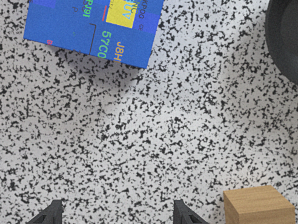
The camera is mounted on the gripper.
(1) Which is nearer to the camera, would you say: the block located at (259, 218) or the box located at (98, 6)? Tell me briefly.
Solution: Should be the box.
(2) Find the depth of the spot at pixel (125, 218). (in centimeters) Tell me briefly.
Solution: About 34.8 cm from the camera.
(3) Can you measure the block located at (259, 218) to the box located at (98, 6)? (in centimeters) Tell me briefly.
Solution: approx 26.2 cm
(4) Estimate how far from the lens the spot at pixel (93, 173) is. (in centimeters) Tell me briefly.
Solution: Roughly 33.4 cm.
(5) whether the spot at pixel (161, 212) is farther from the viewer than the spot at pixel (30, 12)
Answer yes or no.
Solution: Yes.
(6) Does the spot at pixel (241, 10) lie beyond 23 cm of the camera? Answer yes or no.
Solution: Yes.
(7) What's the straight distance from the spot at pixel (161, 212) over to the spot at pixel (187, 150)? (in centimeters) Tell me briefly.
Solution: Straight line: 8.3 cm.
